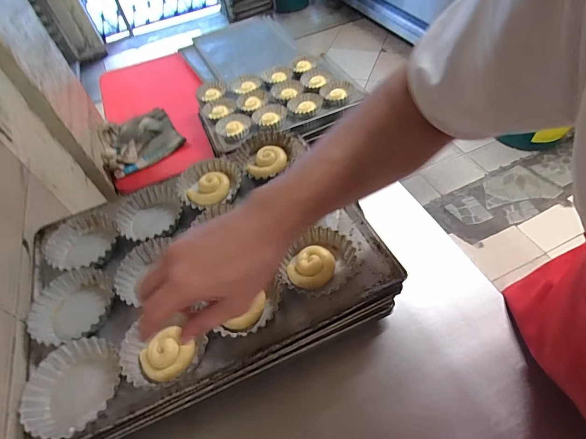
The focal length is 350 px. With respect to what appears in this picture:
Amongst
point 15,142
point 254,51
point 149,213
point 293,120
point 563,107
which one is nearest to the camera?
point 563,107

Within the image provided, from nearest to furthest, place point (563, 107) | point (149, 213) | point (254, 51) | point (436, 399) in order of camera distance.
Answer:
point (563, 107), point (436, 399), point (149, 213), point (254, 51)

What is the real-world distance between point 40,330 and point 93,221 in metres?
0.171

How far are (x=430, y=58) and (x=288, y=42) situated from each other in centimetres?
135.6

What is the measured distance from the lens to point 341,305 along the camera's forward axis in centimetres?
41.2

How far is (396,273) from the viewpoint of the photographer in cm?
42.7

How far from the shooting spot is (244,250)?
28.2 centimetres

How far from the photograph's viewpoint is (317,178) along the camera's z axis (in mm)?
307

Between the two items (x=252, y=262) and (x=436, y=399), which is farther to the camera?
(x=436, y=399)

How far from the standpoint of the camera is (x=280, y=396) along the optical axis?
0.467 meters

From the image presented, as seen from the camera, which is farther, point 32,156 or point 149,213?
point 32,156

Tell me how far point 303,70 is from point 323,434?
1036mm

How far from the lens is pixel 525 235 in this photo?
1.513 meters

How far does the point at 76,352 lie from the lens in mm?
416

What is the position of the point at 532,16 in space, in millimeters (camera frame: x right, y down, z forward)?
(142, -121, 206)

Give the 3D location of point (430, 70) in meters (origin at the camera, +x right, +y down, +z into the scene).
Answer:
(0.114, -0.123, 0.285)

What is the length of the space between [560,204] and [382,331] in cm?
158.4

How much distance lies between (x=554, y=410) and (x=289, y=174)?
433 millimetres

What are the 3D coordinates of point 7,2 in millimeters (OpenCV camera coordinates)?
(-654, -499, 793)

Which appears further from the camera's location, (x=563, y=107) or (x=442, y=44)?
(x=442, y=44)

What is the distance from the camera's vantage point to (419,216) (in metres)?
0.627

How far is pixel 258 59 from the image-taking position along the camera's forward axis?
1.483 m

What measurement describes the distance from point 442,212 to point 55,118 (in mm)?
1551
